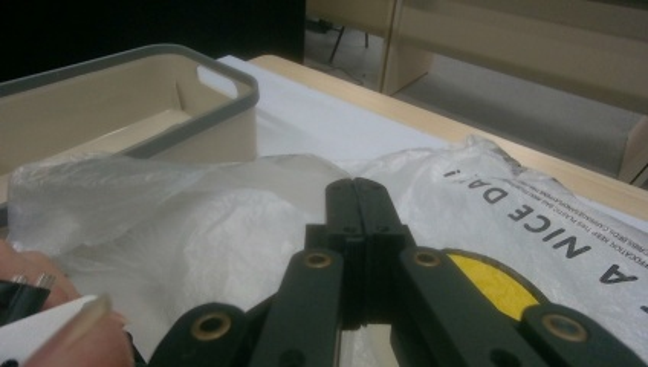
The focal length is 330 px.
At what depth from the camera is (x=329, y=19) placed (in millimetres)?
1891

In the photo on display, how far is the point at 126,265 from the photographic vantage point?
27.1 cm

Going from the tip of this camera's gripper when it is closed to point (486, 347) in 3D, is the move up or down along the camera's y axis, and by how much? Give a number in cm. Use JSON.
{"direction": "down", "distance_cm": 1.7}

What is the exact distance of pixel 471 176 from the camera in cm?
29.6

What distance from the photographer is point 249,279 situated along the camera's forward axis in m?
0.265

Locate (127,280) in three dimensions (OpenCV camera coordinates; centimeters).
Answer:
(-15.7, 7.8, 26.4)

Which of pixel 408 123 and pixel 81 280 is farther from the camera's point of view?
pixel 408 123

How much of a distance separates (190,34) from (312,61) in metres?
1.194

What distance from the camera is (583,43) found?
4.149 ft

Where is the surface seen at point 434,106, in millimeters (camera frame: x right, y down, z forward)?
(661, -459, 1974)

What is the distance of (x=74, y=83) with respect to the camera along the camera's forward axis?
1.206 feet

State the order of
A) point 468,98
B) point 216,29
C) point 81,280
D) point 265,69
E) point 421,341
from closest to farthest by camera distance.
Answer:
1. point 421,341
2. point 81,280
3. point 265,69
4. point 216,29
5. point 468,98

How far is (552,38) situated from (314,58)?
148.0 cm

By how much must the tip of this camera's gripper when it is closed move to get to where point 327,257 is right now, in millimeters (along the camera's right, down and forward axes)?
(-8, 9, -41)

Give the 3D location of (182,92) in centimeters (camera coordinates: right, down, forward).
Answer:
(-19.3, -12.5, 45.3)

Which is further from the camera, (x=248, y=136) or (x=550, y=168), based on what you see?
(x=550, y=168)

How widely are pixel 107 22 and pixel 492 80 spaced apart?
7.351 ft

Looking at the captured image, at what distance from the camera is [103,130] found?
1.353ft

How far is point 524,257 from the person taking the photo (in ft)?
0.773

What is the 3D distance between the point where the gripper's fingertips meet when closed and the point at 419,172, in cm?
20.9

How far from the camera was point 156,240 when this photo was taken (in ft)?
0.918

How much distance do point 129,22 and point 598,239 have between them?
1.307 metres

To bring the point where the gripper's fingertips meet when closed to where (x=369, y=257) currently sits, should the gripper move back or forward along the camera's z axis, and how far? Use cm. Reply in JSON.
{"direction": "back", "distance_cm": 3.3}

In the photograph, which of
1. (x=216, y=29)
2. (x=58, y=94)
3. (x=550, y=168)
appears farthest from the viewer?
(x=216, y=29)

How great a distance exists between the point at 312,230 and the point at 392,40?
184.9 cm

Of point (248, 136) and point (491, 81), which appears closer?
point (248, 136)

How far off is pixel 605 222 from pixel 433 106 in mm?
1865
